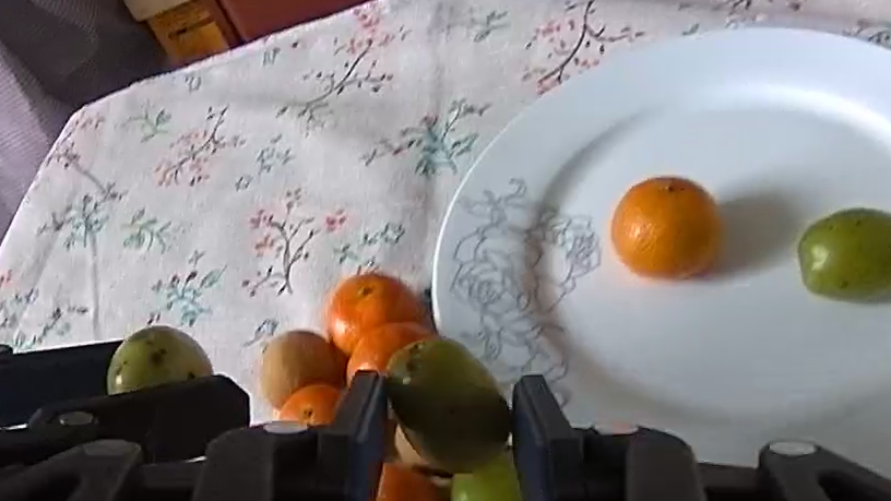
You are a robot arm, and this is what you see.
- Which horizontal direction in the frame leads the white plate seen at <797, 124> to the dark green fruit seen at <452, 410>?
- left
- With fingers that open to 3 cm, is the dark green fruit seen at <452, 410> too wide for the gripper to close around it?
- no
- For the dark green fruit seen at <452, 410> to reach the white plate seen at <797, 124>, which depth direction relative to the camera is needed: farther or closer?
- farther
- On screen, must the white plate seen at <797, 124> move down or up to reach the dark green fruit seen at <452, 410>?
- down
